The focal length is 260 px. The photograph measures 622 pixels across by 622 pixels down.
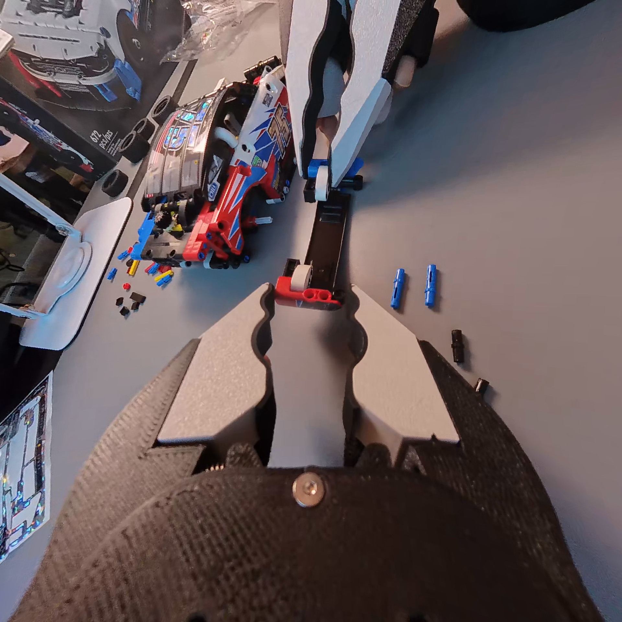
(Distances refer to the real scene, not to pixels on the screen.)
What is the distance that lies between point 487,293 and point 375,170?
12.2 cm

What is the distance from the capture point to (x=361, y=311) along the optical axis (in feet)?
0.36

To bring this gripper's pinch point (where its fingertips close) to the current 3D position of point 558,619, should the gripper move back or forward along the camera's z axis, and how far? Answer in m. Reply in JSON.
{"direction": "back", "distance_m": 0.116}

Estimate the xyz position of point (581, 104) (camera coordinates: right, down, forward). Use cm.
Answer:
(15.2, -11.7, 14.7)

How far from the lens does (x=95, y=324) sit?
30.4 cm

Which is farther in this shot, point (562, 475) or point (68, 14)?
point (68, 14)

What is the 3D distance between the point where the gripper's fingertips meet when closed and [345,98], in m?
0.12

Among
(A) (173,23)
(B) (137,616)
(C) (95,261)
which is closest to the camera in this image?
(B) (137,616)

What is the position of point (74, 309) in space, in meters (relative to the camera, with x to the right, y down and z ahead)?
(-0.299, -0.001, 0.331)

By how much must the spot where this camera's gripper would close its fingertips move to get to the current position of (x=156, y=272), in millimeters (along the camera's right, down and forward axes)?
(-168, -27, 132)

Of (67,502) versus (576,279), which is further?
(576,279)

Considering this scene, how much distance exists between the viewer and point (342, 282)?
0.18 meters

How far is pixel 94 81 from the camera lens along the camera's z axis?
41.0cm

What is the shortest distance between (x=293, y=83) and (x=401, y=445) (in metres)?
0.21

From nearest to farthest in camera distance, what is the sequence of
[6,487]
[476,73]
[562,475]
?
[562,475] < [476,73] < [6,487]

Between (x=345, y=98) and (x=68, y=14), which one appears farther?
(x=68, y=14)

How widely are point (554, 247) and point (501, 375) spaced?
7.0 cm

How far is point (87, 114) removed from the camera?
1.359 feet

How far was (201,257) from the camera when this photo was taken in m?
0.18

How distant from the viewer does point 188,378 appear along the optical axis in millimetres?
78

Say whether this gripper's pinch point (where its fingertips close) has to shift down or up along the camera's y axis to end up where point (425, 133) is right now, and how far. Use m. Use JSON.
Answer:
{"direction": "up", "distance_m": 0.113}

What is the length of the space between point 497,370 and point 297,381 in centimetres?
10.8

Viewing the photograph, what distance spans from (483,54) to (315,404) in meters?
0.27

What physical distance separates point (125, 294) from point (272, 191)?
0.695 feet

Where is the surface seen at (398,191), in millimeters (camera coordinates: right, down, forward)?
(61, -83, 182)

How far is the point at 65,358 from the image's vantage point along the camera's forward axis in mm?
306

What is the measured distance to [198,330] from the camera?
224mm
